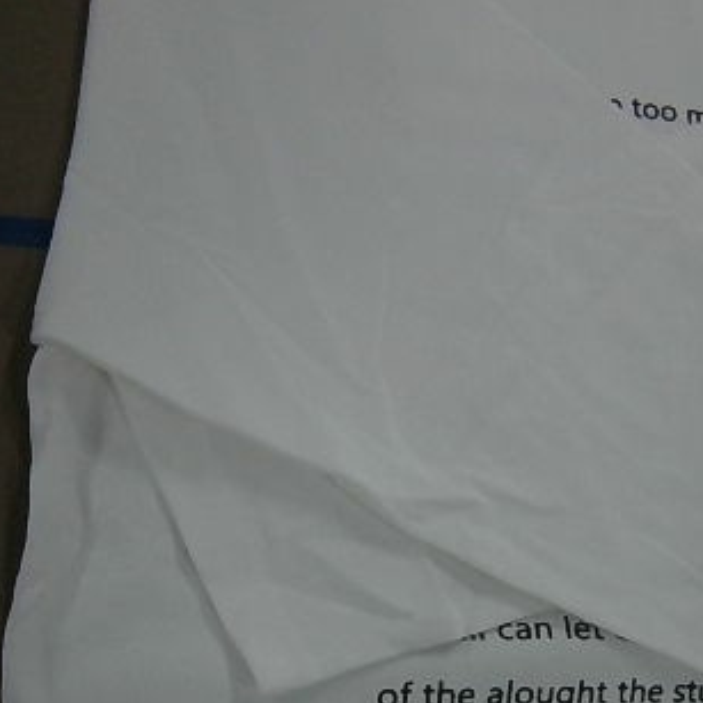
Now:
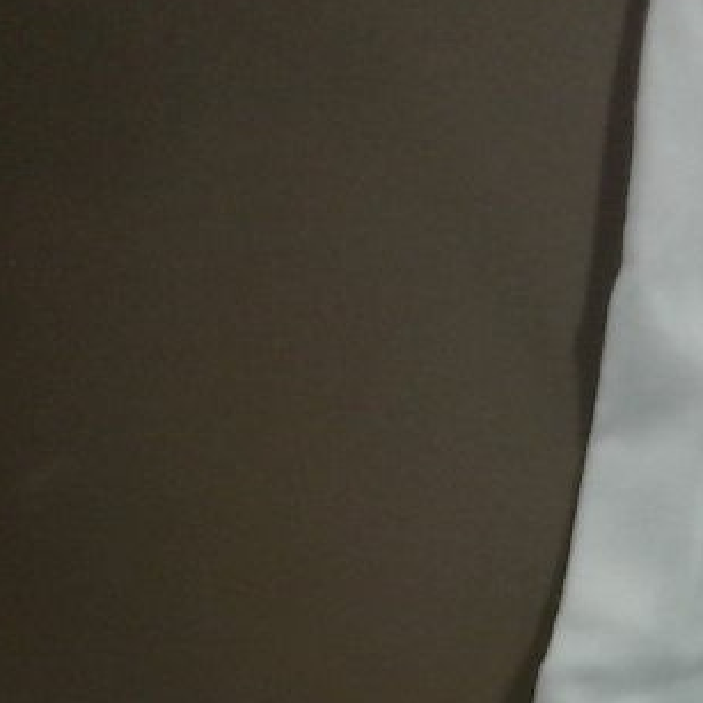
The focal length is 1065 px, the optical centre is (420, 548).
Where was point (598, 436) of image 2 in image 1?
out of view
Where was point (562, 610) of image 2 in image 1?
out of view
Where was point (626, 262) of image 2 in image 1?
out of view
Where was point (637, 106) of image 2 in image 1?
out of view
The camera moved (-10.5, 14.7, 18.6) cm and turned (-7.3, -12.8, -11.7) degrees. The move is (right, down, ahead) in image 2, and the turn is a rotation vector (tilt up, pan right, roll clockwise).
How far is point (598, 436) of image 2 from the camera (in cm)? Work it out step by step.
In image 1: out of view, so can't triangulate
Depth by eye ≈ 15.4 cm
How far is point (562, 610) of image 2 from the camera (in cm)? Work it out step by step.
In image 1: out of view, so can't triangulate
Depth by eye ≈ 15.3 cm
